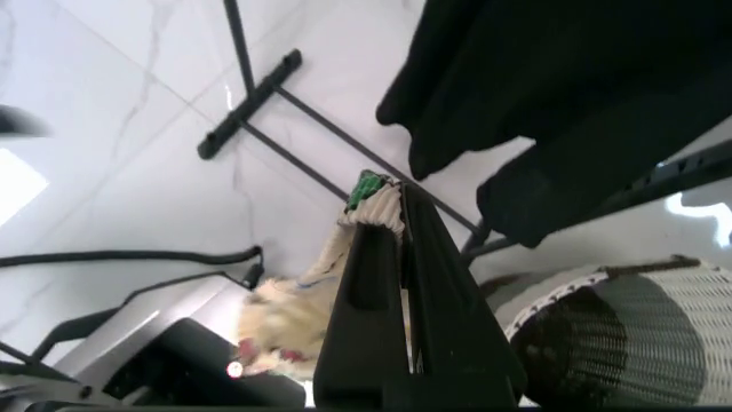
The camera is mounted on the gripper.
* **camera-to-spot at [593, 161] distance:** 23.1 cm
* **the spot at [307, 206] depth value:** 96.3 cm
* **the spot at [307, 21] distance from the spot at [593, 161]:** 106.5 cm
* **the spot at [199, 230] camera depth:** 90.3 cm
